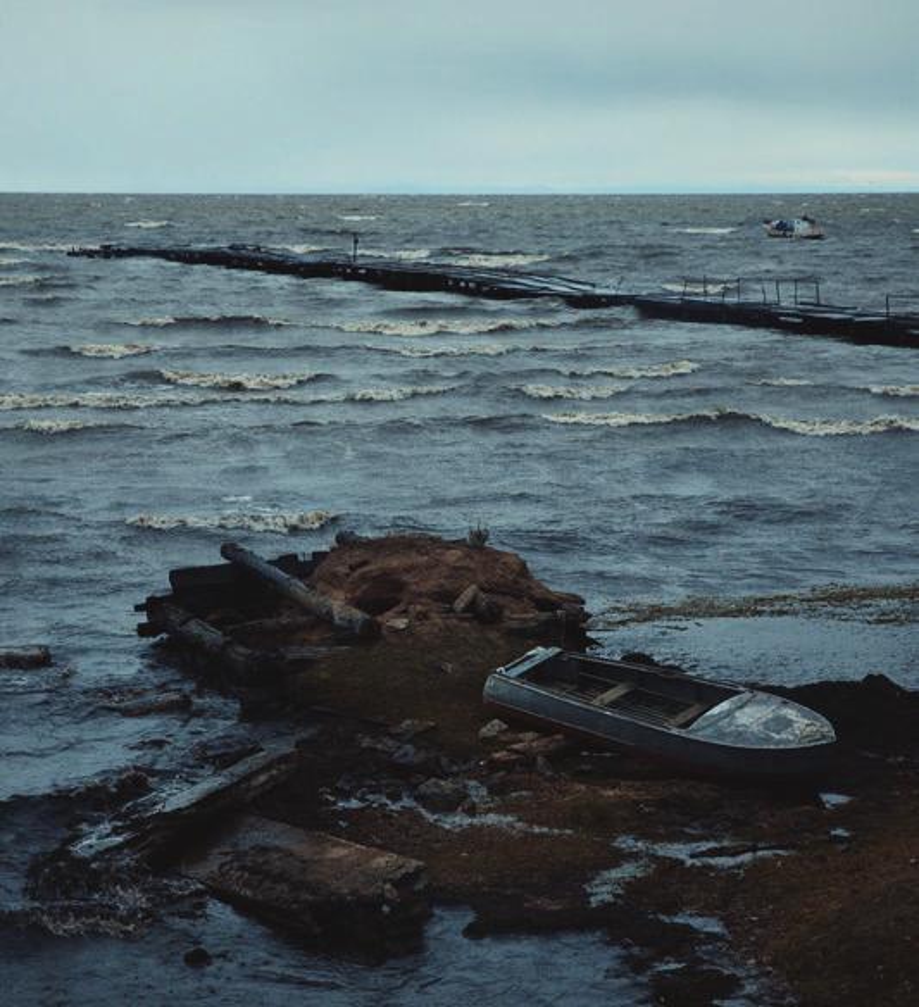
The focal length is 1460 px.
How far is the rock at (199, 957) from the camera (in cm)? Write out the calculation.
Edge pixels: (183, 957), (212, 957)
Physical size ≈ 22.6 cm
Size in pixels = 212 - 183 = 29 px
Distance = focal length × physical size / size in pixels = 1460 × 22.6 / 29 = 1137.8 cm
